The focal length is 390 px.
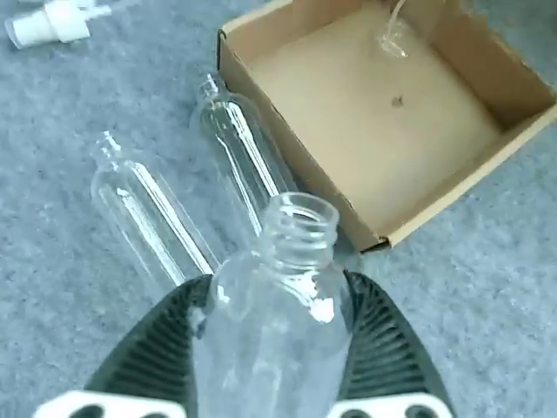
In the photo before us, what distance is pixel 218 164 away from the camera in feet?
0.703

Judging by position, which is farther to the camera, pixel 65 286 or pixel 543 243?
pixel 543 243

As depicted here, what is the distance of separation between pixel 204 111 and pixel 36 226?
10.8 cm

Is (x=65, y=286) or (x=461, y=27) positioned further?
(x=461, y=27)

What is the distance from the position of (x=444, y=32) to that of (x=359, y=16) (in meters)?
0.061

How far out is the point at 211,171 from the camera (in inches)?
9.25

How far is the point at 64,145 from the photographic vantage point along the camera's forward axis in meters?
0.224

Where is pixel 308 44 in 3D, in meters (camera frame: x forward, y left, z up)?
(0.273, -0.014, 0.114)

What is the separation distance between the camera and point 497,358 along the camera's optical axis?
0.763 ft

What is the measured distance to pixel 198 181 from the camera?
0.232 m

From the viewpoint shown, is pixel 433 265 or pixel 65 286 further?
pixel 433 265

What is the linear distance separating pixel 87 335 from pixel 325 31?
24.2cm

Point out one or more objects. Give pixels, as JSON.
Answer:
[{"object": "clear held bottle", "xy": [278, 347]}]

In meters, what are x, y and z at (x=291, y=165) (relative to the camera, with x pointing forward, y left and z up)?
(0.238, -0.002, 0.027)

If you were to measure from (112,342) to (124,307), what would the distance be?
1.8 centimetres

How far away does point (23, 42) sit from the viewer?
22.9cm

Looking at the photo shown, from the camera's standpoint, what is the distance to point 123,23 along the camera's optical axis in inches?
9.99

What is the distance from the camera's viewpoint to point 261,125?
220 mm
